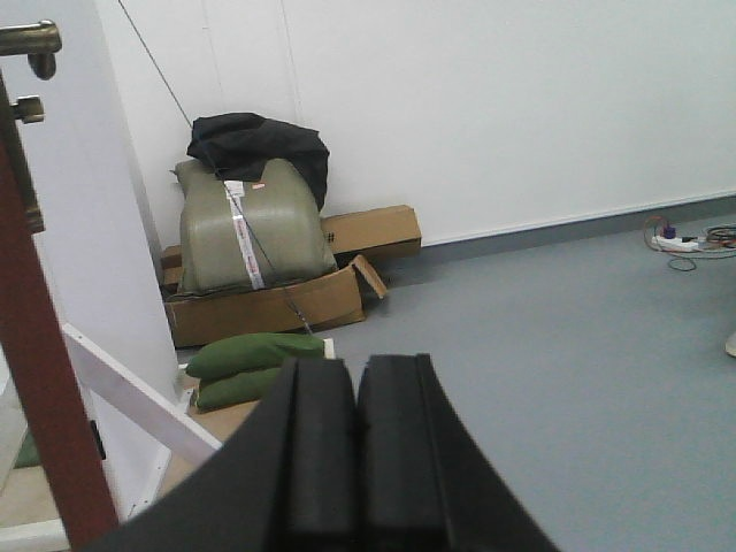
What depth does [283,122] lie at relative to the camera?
2.565 metres

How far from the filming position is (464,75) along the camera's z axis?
270.3 centimetres

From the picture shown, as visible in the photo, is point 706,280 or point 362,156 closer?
point 706,280

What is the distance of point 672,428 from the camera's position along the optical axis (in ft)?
4.984

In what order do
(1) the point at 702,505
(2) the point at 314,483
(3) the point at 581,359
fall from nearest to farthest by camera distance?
(2) the point at 314,483
(1) the point at 702,505
(3) the point at 581,359

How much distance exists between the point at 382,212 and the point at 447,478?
2.612 metres

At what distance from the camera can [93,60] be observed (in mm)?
1656

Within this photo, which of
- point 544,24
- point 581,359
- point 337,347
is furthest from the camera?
point 544,24

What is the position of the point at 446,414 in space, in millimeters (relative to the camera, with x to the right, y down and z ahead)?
(16, 29, 100)

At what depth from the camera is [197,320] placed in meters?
2.342

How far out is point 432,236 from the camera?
2.928 meters

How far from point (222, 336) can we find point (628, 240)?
2024 millimetres

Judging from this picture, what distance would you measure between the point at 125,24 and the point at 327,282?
1.447 metres

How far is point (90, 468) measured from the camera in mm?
469

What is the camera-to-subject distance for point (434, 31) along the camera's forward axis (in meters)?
2.636

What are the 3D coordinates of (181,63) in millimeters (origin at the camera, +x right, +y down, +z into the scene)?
(-789, -843, 2590)

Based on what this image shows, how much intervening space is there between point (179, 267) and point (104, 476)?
2.170 m

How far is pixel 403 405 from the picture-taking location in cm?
9.6

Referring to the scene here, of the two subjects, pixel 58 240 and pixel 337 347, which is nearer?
pixel 58 240

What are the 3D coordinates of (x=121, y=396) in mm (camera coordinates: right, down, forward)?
(-528, 328, 1293)

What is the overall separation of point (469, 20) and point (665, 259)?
4.587ft

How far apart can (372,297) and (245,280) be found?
657 millimetres

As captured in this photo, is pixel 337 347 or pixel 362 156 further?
pixel 362 156
